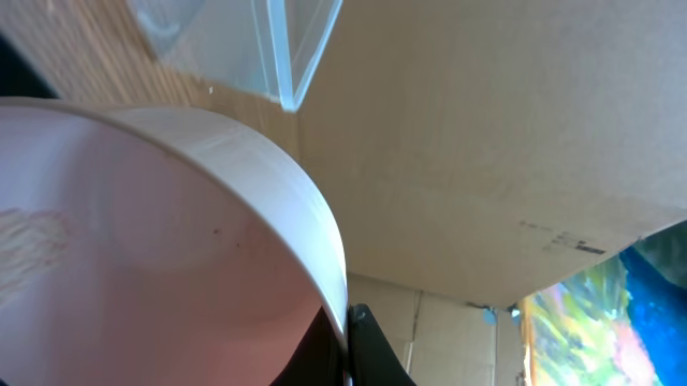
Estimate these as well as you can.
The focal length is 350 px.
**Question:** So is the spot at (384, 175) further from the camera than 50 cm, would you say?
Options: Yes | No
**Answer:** Yes

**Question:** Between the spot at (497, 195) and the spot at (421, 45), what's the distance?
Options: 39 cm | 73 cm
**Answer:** 39 cm

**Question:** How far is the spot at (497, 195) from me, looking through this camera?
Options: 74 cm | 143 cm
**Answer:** 74 cm

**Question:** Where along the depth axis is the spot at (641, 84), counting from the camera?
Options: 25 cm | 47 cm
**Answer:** 47 cm

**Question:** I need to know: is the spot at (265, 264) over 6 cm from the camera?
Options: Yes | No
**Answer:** Yes

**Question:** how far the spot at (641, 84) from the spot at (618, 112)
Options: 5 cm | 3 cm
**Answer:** 5 cm

